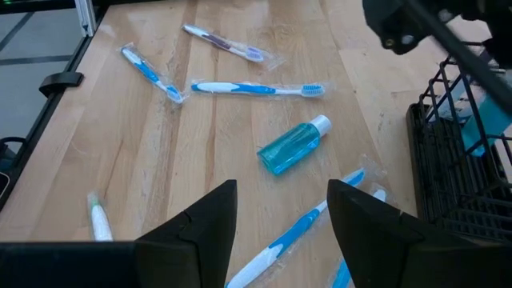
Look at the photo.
how do i move the hand so it points straight at the blue-and-white toothbrush at (x=139, y=63), left/right and up/down
A: right 19 cm and down 3 cm
B: right 19 cm and up 3 cm
C: left 19 cm and up 3 cm
D: left 19 cm and down 3 cm

C

What's the left/right, up/down, in/out move that gets the jaws onto the blue handle at (x=299, y=228)?
A: right 3 cm, up 10 cm and forward 11 cm
B: left 3 cm, down 10 cm and forward 11 cm
C: right 3 cm, down 10 cm and forward 11 cm
D: left 3 cm, up 10 cm and forward 11 cm

C

Gripper pointing at the white cap at (x=321, y=122) with under 3 cm of offset from its axis?
A: Yes
B: No

B

What distance along the pointing axis separates the jaws from the white cap at (x=321, y=122)?
A: 19 cm
B: 12 cm

A

